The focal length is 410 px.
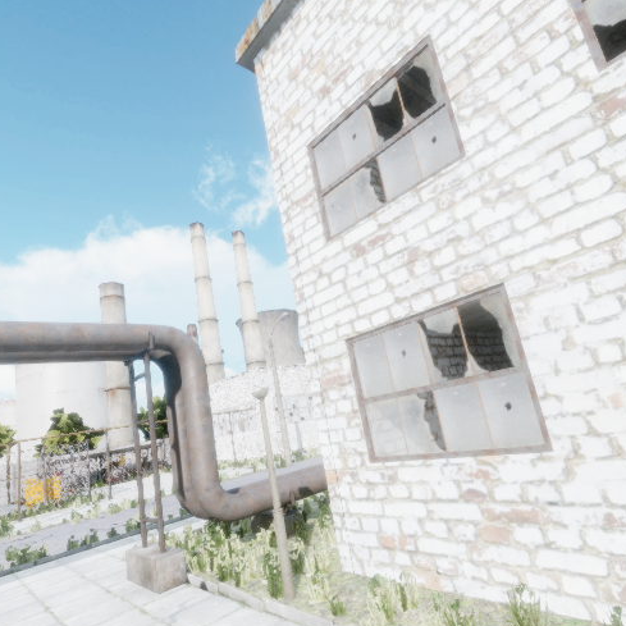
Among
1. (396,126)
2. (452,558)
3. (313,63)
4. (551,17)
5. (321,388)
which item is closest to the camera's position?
(551,17)

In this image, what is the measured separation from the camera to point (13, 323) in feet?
24.8

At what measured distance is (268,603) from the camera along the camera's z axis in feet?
19.7

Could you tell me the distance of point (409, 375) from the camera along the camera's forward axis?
31.5 ft

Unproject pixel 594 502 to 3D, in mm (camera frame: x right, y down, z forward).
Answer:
(3085, 2076, 4401)

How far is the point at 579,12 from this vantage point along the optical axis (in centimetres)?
482

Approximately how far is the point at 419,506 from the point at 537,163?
493 centimetres

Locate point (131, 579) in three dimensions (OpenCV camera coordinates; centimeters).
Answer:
(-388, 570, 862)

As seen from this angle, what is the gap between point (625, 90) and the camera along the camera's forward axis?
4.42 meters

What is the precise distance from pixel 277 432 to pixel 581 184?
1296 inches

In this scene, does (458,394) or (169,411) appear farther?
(458,394)

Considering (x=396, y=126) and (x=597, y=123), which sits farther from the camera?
(x=396, y=126)

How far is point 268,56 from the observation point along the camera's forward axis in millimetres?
9382

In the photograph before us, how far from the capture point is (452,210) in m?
5.84

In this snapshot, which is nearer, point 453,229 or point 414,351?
point 453,229

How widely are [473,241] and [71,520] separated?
21042mm

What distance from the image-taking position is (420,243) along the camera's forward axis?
620 centimetres

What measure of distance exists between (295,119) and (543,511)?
315 inches

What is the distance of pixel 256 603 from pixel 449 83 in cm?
820

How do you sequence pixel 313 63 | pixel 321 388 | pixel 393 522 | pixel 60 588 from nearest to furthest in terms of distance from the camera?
pixel 393 522, pixel 321 388, pixel 313 63, pixel 60 588

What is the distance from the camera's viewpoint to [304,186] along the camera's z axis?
8.27 meters

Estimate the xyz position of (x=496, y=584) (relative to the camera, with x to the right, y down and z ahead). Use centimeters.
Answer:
(235, 347, 512)

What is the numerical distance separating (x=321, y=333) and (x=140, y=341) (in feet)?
13.5
